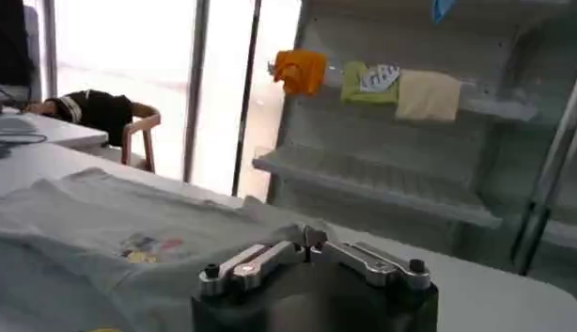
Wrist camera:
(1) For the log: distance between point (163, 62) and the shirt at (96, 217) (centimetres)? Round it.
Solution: Roughly 177 centimetres
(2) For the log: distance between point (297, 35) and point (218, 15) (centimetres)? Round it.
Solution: Roughly 61 centimetres
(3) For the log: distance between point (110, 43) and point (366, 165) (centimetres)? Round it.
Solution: Roughly 190 centimetres
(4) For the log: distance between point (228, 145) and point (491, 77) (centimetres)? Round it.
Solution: Roughly 141 centimetres
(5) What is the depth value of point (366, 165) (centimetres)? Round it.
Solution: Roughly 140 centimetres
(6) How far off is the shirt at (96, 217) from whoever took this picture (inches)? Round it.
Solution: Roughly 20 inches
